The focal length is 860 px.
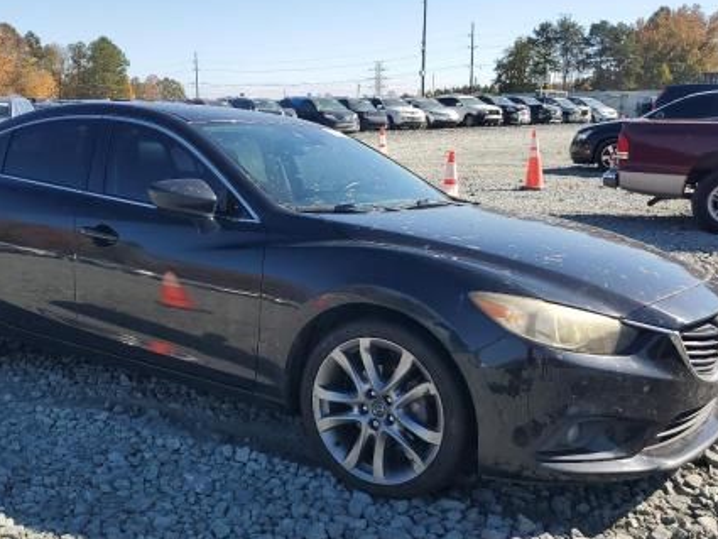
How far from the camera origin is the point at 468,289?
3317 mm

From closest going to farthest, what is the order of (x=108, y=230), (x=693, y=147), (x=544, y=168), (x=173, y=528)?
(x=173, y=528)
(x=108, y=230)
(x=693, y=147)
(x=544, y=168)

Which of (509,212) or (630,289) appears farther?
(509,212)

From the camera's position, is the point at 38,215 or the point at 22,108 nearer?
the point at 38,215

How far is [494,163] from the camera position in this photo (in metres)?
21.3

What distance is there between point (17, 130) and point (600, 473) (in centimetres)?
365

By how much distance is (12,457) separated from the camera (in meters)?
3.77

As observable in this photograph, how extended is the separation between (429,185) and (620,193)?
1018 cm

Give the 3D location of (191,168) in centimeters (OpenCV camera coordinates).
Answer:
(-81, -49, 413)

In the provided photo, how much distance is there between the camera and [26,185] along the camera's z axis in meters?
4.65

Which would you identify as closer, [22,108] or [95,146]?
[95,146]

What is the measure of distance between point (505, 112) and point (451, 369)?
46668mm

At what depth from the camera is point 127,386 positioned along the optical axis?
467 cm

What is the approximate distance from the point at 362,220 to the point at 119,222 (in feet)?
4.08

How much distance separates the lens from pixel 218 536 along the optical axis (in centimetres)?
318

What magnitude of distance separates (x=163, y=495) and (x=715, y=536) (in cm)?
213

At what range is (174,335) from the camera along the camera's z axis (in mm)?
4010

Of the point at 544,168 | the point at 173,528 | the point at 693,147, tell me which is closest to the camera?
the point at 173,528

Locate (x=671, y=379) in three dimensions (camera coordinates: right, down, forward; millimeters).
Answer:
(1159, 411, 3298)

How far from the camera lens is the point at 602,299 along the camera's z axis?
11.0 feet

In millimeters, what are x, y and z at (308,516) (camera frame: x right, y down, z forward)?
(-198, 964, 3333)

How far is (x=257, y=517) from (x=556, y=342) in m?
1.32

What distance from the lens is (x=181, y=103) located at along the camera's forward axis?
502 centimetres
